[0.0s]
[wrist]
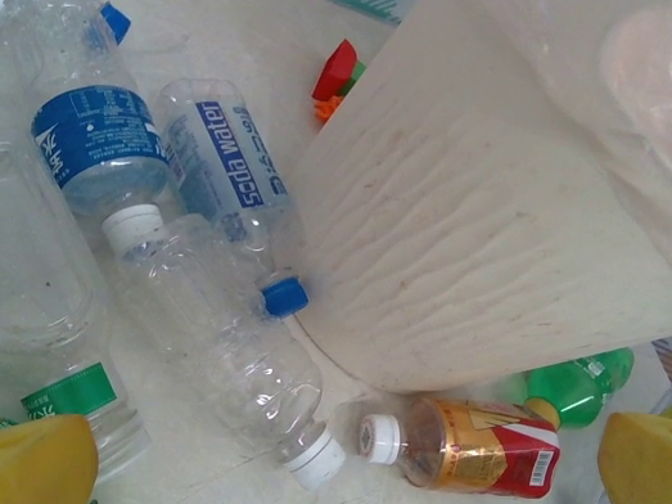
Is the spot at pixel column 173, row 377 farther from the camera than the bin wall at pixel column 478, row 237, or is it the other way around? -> The more distant is the spot at pixel column 173, row 377.
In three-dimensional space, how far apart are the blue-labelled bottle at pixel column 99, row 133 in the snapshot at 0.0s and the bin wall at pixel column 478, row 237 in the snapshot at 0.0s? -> approx 7.8 in
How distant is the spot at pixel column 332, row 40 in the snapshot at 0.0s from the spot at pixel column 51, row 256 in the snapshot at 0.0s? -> Around 15.7 in.
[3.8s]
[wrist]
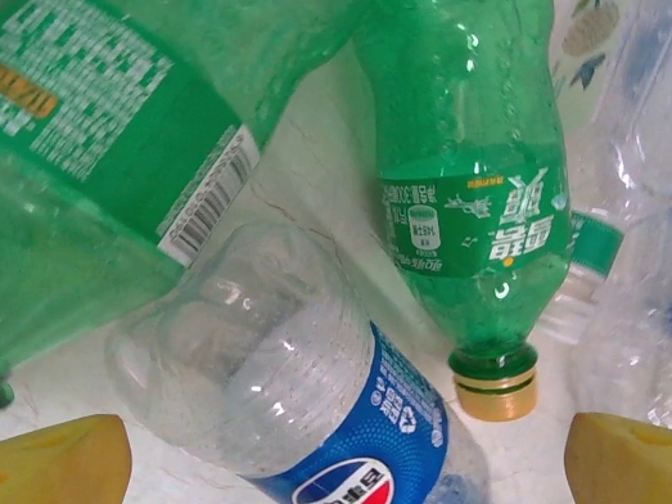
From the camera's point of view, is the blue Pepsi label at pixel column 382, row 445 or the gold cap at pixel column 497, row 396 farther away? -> The gold cap is farther.
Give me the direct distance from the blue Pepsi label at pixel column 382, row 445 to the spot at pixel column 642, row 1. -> I'd say 7.1 in.
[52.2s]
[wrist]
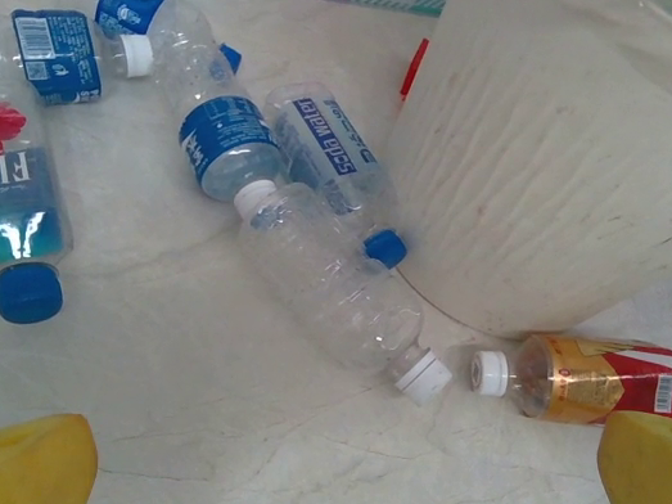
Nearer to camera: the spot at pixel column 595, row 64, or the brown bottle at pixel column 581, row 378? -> Should be the spot at pixel column 595, row 64.
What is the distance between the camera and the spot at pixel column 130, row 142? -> 15.3 in from the camera.
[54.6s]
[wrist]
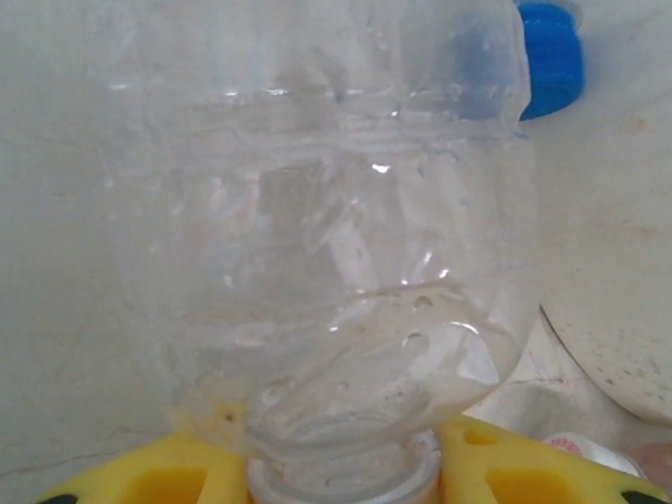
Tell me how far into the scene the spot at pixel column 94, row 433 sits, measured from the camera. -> Around 3.9 in.
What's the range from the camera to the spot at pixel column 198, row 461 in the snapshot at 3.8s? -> I'd say 6.5 in.
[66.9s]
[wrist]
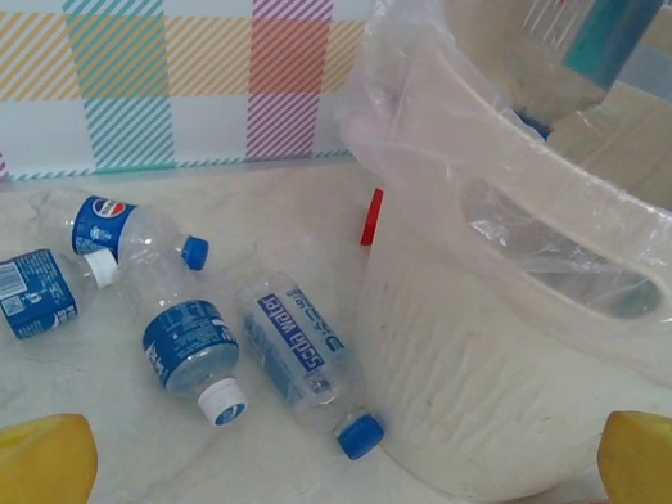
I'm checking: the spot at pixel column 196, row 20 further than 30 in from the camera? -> Nope.
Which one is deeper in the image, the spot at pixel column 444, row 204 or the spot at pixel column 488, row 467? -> The spot at pixel column 488, row 467 is farther.
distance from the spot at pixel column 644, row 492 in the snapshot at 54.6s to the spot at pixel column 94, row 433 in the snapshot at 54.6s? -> Roughly 3.7 in.
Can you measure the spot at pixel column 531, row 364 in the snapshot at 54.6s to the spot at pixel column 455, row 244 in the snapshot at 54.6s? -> I get 3.8 in.
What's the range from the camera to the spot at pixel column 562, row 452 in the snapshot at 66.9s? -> Around 11.4 in.
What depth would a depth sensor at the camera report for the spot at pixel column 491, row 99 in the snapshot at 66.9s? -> The camera is 7.7 in from the spot at pixel column 491, row 99 in the snapshot at 66.9s.
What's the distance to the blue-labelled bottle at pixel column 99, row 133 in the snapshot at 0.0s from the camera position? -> I'd estimate 10.3 in.
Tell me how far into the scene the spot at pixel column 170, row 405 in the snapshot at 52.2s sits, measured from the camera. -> Somewhere near 11.5 in.
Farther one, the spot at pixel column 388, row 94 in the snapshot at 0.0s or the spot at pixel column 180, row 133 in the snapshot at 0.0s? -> The spot at pixel column 180, row 133 in the snapshot at 0.0s lies farther out.
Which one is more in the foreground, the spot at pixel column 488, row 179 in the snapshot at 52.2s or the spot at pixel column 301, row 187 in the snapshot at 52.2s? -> It looks like the spot at pixel column 488, row 179 in the snapshot at 52.2s is nearer.
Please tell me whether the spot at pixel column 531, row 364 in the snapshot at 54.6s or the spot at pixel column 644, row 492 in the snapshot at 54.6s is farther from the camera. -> The spot at pixel column 531, row 364 in the snapshot at 54.6s lies farther out.
